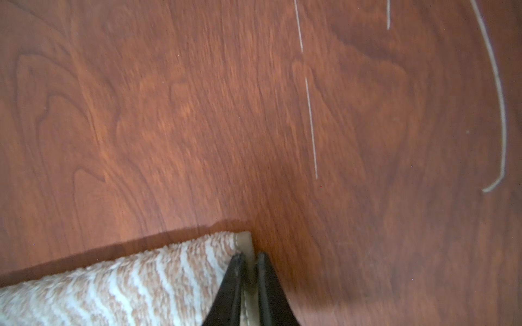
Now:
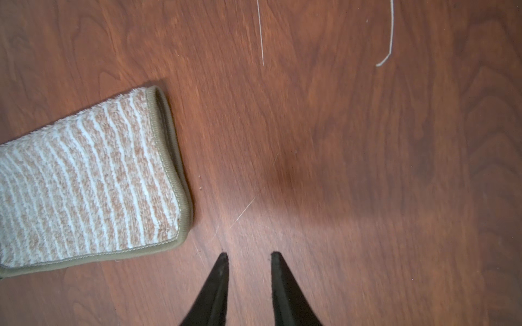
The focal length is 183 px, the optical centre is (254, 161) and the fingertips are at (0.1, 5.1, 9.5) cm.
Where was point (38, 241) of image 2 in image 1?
out of view
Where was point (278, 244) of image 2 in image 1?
out of view
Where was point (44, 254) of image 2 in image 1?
out of view
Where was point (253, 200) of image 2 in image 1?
out of view
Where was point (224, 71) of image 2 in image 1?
[258, 182]
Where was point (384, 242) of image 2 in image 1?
out of view
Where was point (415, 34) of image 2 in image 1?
out of view
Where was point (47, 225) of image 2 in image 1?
out of view
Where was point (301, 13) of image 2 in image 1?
[372, 114]
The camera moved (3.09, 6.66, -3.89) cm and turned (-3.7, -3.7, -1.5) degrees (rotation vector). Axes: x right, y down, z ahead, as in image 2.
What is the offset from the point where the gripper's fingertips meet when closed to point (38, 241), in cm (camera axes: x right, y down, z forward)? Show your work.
Same point in image 1: out of view, so can't triangulate
Depth by eye ≈ 18.7 cm
Right of the camera ≈ -22.1 cm
Down from the camera ≈ 7.7 cm
From the fingertips = (right, down, depth) − fingertips = (-22.1, 7.7, 18.7) − (0.1, 5.1, 9.5) = (-22.2, 2.6, 9.2) cm
Between the fingers? no
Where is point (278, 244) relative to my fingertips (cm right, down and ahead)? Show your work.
Same point in image 1: out of view, so can't triangulate
Depth by eye ≈ 14.3 cm
Right of the camera ≈ 1.9 cm
Down from the camera ≈ 6.1 cm
From the fingertips = (right, down, depth) − fingertips = (1.9, 6.1, 14.3) − (0.1, 5.1, 9.5) = (1.8, 1.0, 4.8) cm
Between the fingers? no
